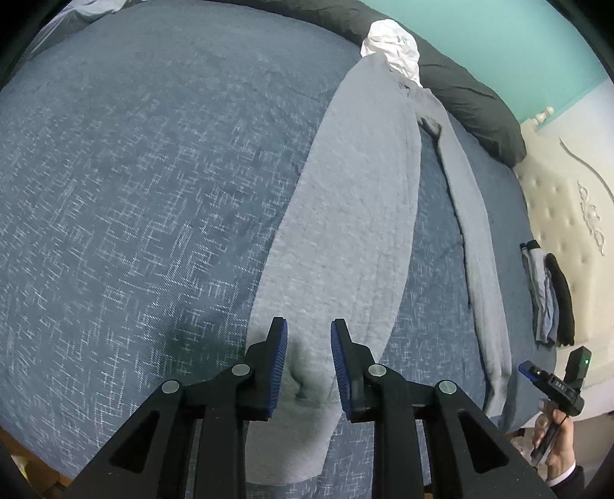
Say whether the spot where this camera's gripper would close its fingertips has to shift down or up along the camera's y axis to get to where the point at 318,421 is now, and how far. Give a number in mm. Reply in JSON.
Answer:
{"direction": "down", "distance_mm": 89}

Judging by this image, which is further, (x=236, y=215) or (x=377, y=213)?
(x=377, y=213)

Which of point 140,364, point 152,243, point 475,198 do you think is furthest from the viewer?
point 475,198

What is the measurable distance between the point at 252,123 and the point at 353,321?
226 millimetres

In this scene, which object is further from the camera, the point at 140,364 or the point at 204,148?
the point at 204,148

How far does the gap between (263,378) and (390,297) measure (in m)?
0.181

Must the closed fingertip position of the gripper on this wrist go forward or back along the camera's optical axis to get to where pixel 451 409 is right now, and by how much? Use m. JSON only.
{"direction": "back", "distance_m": 0.082}

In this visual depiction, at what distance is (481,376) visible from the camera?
10.14 inches

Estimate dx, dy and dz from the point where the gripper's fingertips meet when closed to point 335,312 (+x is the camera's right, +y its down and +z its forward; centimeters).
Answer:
(2.2, 0.9, 5.8)

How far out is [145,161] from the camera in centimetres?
15.2

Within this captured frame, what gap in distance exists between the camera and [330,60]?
396 millimetres

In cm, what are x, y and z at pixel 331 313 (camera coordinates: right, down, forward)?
(1.9, 4.4, 18.7)

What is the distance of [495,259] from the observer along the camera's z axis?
39.9cm

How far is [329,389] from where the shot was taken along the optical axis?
16.2 cm

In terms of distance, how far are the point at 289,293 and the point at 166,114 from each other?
21.8 centimetres

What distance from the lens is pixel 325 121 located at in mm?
281

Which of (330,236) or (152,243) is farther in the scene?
(330,236)

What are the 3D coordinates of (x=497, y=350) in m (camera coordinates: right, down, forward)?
(0.326, 0.157, 0.282)

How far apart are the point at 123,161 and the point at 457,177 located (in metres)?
0.557

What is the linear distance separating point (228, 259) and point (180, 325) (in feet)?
0.196

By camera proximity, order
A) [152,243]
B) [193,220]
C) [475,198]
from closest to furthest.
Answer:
1. [152,243]
2. [193,220]
3. [475,198]

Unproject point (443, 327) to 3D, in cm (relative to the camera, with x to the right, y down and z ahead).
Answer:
(16.6, 8.4, 24.6)

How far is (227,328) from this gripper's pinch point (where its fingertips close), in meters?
0.059

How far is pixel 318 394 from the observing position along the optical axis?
0.157 m

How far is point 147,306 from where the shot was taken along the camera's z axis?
127 mm

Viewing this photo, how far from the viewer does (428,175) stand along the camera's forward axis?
0.367 meters

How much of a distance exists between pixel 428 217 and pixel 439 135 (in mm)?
320
